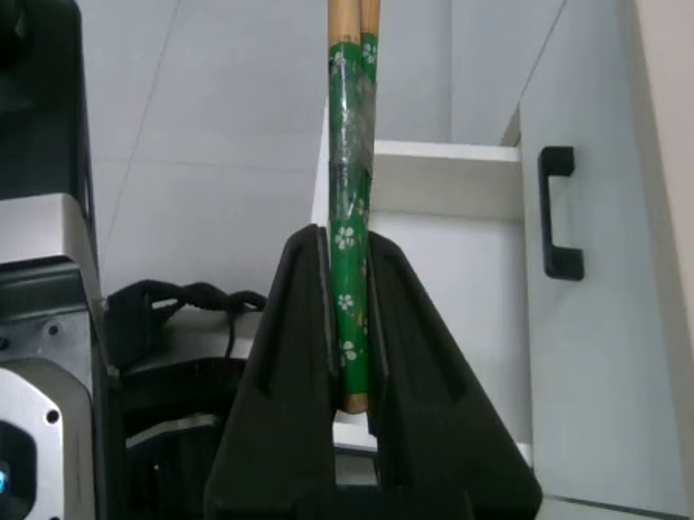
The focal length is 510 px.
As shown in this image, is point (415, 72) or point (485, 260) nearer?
point (485, 260)

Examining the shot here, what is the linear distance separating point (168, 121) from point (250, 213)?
330 mm

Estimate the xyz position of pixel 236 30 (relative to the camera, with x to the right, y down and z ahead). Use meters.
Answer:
(-0.273, -0.568, 1.221)

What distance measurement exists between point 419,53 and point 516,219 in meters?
0.58

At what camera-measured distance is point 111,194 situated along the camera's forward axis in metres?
1.08

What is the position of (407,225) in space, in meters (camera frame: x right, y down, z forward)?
(0.074, -0.042, 0.637)

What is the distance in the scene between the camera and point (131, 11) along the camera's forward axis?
1287 millimetres

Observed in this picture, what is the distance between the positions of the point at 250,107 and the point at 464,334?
0.78 metres

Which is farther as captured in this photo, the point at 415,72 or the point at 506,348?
the point at 415,72

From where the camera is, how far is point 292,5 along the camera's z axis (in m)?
1.23

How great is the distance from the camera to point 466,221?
638mm

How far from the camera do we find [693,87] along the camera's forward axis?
0.679ft

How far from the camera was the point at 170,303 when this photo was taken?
773 millimetres

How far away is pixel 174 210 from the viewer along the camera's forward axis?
1.05 m

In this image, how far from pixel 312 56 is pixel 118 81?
1.601 ft

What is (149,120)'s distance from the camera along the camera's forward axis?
114.8 centimetres

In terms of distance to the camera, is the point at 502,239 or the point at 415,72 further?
the point at 415,72

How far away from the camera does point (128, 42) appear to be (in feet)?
4.09

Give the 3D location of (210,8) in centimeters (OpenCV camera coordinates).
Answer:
(-35.0, -64.5, 125.8)

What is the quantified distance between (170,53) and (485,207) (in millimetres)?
962

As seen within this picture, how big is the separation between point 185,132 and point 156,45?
29.7cm
